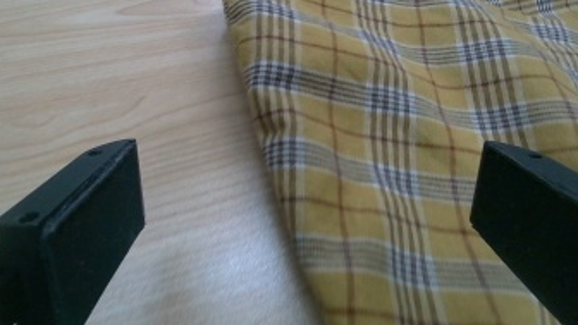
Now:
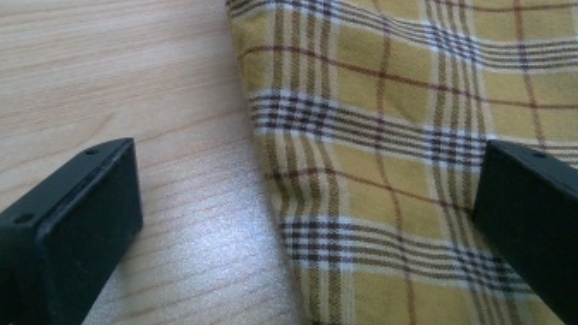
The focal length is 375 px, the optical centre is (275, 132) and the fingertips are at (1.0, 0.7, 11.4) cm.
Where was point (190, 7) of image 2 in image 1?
[197, 27]
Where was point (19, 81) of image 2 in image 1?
[76, 75]
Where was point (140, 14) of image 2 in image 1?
[161, 31]
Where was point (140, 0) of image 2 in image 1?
[161, 22]
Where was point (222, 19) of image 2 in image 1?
[222, 34]
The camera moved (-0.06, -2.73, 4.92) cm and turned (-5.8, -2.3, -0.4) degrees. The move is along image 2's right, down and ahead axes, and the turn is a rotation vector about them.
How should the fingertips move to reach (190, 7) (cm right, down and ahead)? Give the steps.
In image 1: (197, 27)
Lens distortion: small
With the camera's turn undone = (197, 27) rotated by (5.8, 2.3, 0.4) degrees = (211, -15)
Disparity in y = -15 - 7 = -22 px
Pixels from centre = -15 - 132 = -147 px
Depth = (focal length * move down - pixels from centre * move ahead) / disparity = (375 * (-2.73) - (-147) * 4.92) / (-22) = (-1023.75 - (-723.24)) / (-22) = -300.51 / (-22) = 13.7 cm
Right of the camera = (x - centre x) * depth / focal length = (190 - 275) * 13.7 / 375 = -3.1 cm
Down from the camera = (y - centre y) * depth / focal length = (7 - 132) * 13.7 / 375 = -4.6 cm
From the fingertips = (right, down, depth) - fingertips = (-3.1, -4.6, 13.7) - (1.0, 0.7, 11.4) = (-4.1, -5.3, 2.3) cm
Between the fingers? no
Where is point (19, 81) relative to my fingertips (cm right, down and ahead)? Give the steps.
In image 1: (76, 75)
Lens distortion: small
With the camera's turn undone = (76, 75) rotated by (5.8, 2.3, 0.4) degrees = (92, 36)
Disparity in x = 92 - 19 = 73 px
Pixels from centre = 92 - 275 = -183 px
Depth = (focal length * move right - pixels from centre * move ahead) / disparity = (375 * (-0.06) - (-183) * 4.92) / 73 = (-22.5 - (-900.36)) / 73 = 877.86 / 73 = 12.0 cm
Right of the camera = (x - centre x) * depth / focal length = (19 - 275) * 12.0 / 375 = -8.2 cm
Down from the camera = (y - centre y) * depth / focal length = (81 - 132) * 12.0 / 375 = -1.6 cm
From the fingertips = (right, down, depth) - fingertips = (-8.2, -1.6, 12.0) - (1.0, 0.7, 11.4) = (-9.2, -2.3, 0.6) cm
Between the fingers? no
